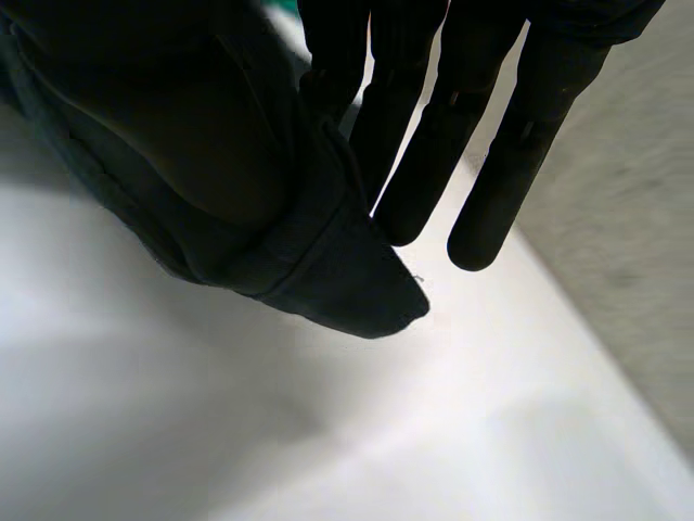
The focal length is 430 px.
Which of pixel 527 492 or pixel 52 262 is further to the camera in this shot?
pixel 527 492

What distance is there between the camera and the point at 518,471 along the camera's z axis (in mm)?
265

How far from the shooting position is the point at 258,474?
0.16 meters

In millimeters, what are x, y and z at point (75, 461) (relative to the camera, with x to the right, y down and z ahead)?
(-82, 63, 130)

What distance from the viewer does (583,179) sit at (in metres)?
0.57

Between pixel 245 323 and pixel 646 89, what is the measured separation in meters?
0.59

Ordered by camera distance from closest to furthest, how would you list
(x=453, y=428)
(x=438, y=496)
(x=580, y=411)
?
(x=438, y=496), (x=453, y=428), (x=580, y=411)

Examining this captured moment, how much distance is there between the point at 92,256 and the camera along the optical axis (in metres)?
0.18

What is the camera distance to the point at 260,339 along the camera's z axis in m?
0.20

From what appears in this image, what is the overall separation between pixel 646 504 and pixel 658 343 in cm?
23.3

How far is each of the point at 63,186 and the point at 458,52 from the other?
0.563ft

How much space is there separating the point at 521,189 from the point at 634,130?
53.9cm

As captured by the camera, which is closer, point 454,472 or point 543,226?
point 454,472

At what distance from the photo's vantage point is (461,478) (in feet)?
0.75

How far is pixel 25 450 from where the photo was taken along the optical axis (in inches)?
4.90

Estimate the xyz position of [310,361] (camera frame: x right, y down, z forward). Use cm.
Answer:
(-1.6, 5.3, 21.5)

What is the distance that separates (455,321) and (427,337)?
1.92 inches

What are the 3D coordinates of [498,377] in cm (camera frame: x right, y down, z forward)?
(11.7, 9.1, 32.1)

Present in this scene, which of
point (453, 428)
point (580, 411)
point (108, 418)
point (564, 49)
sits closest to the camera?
point (564, 49)

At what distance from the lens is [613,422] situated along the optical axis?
0.41 meters

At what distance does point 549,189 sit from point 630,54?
190mm

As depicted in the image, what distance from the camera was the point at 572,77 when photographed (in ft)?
0.33
